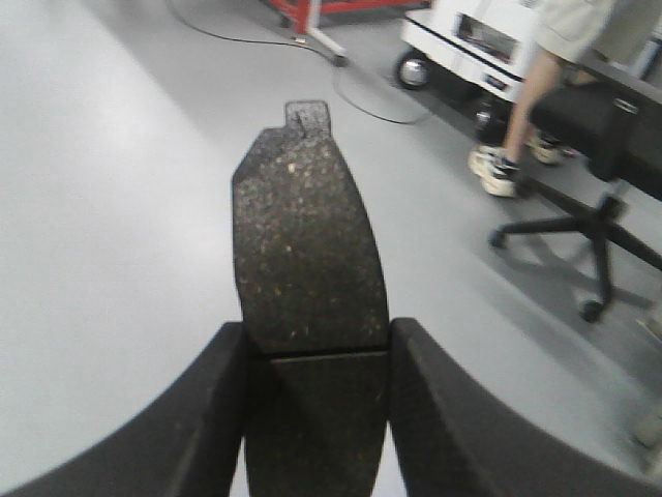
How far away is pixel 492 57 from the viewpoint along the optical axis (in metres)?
2.094

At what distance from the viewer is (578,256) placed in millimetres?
1785

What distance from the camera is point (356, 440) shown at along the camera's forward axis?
0.121 metres

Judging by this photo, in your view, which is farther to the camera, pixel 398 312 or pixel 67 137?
pixel 67 137

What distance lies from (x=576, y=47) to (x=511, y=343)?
0.944 m

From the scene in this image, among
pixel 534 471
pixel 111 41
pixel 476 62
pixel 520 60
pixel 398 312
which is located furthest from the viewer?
pixel 111 41

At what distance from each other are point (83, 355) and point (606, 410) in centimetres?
132.0

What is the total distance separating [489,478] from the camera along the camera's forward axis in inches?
2.52

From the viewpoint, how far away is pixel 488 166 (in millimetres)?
1987

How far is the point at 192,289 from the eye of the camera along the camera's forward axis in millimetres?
1405

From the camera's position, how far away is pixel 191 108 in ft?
6.830

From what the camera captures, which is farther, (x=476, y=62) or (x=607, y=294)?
(x=476, y=62)

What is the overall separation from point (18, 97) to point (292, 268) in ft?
7.215

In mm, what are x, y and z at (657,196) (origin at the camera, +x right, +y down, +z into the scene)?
(877, -80, 1335)

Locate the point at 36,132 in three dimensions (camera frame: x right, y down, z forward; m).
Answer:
(-0.992, -0.332, 1.801)

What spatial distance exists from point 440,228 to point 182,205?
87.6 centimetres

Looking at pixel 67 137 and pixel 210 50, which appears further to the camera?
pixel 210 50

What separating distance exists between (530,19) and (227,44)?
4.661ft

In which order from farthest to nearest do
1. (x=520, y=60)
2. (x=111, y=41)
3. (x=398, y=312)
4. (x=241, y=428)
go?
(x=111, y=41), (x=520, y=60), (x=398, y=312), (x=241, y=428)

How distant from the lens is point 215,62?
94.64 inches

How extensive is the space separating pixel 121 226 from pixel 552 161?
176.2 cm

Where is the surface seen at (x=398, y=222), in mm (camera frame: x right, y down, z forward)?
(275, -16, 1769)

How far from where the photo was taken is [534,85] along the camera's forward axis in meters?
1.804
